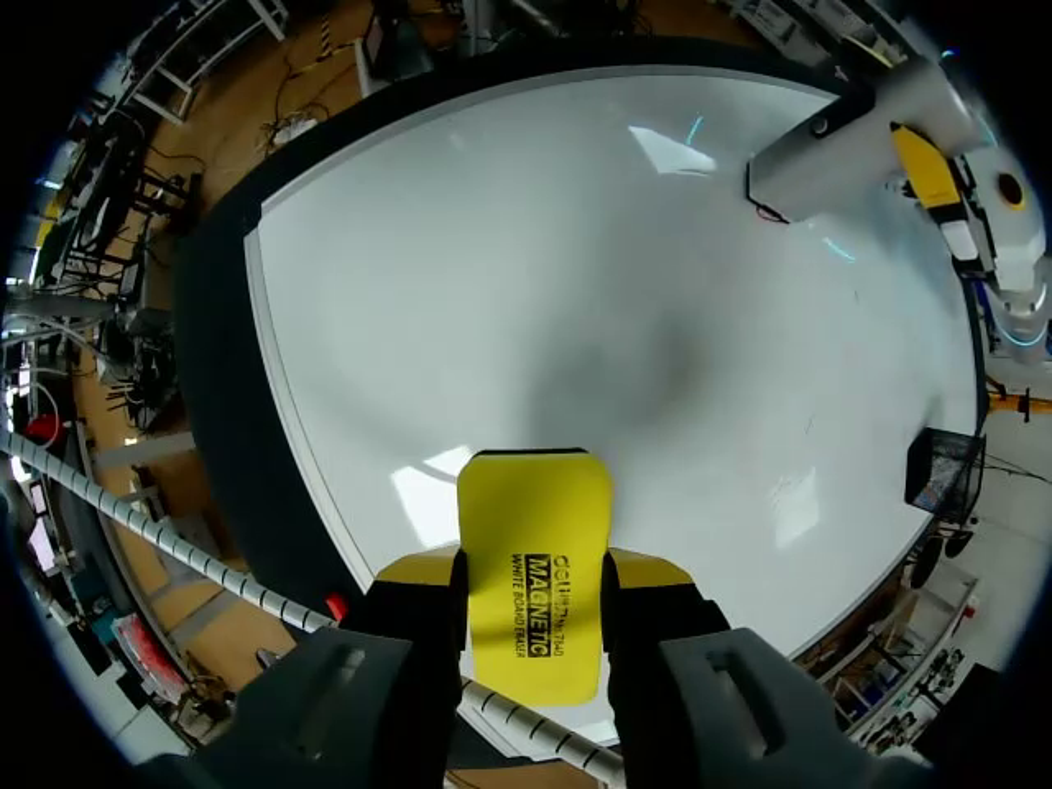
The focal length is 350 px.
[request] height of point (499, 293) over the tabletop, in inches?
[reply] 0.0 inches
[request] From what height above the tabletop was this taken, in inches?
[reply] 7.6 inches
